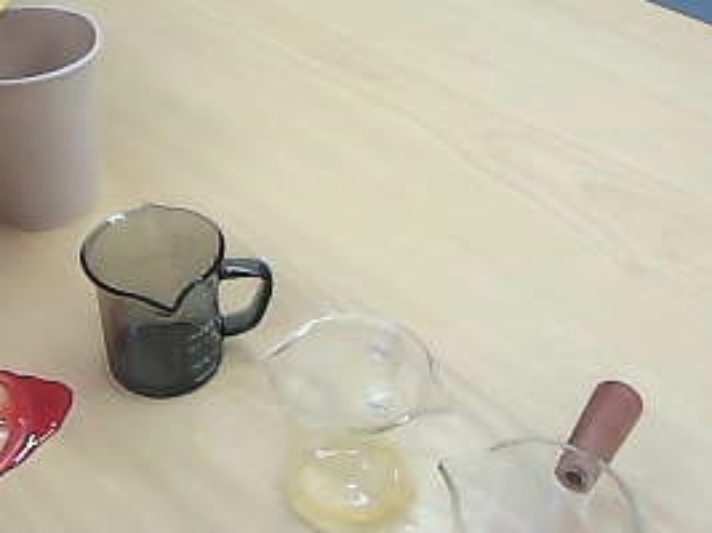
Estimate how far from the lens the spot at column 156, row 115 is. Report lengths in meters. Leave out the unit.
0.683
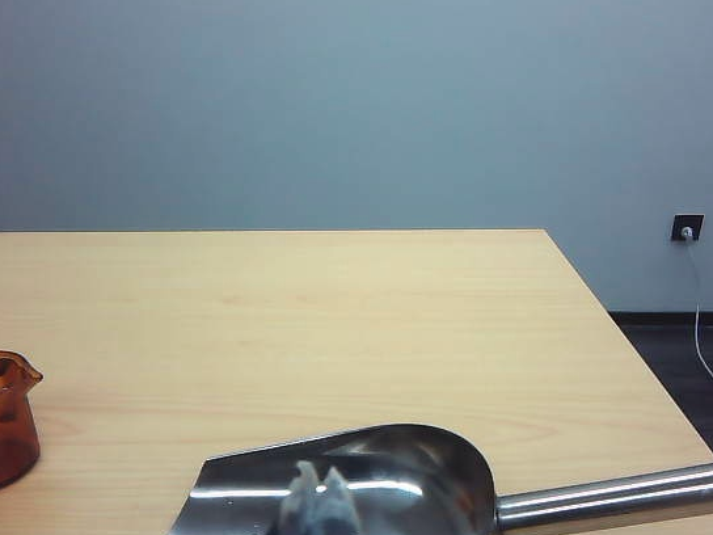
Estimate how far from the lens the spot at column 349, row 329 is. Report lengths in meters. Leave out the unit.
0.510
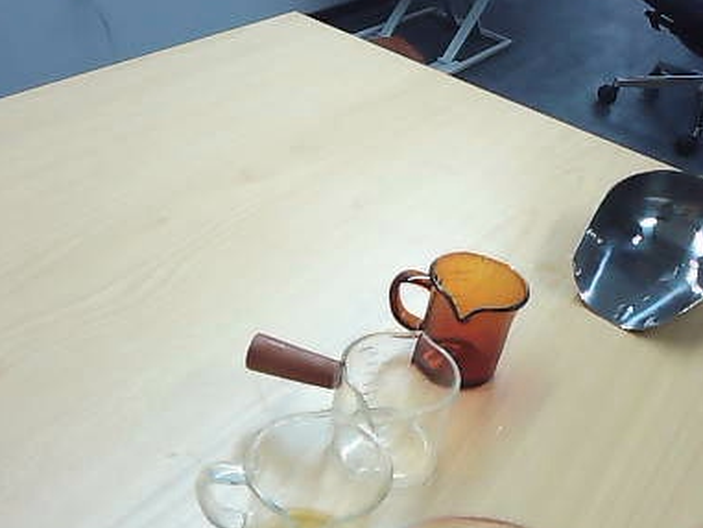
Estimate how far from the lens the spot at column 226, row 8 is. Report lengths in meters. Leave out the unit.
2.744
